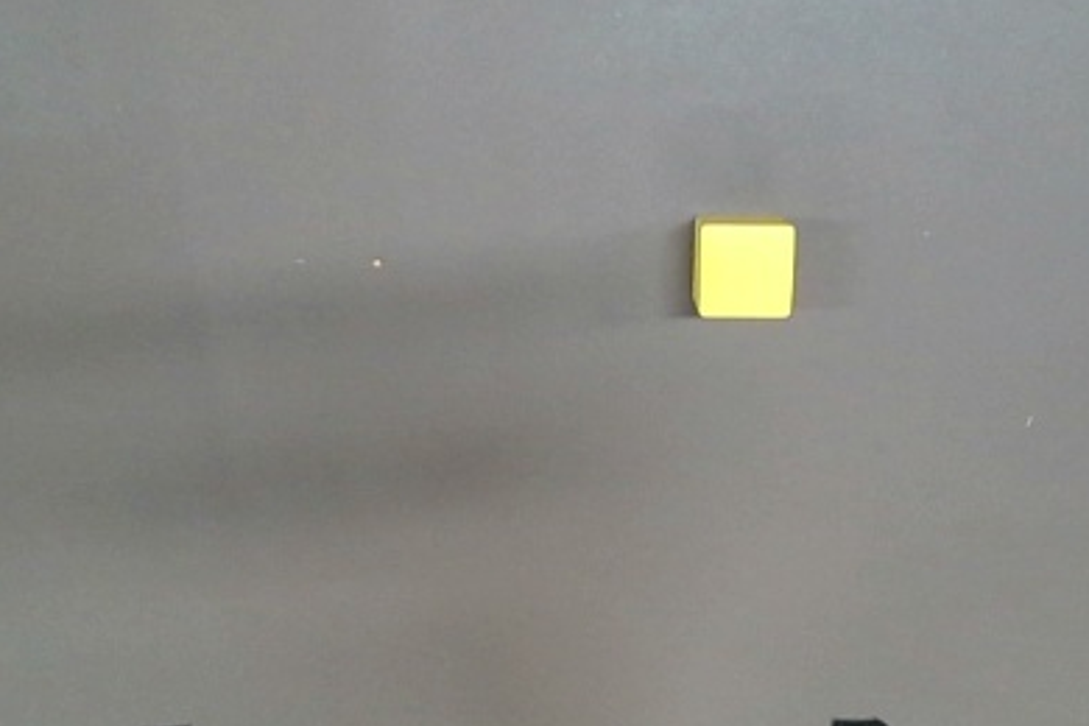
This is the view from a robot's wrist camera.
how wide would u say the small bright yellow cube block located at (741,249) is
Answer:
about 2.1 in
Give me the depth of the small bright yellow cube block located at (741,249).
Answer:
about 22.3 in
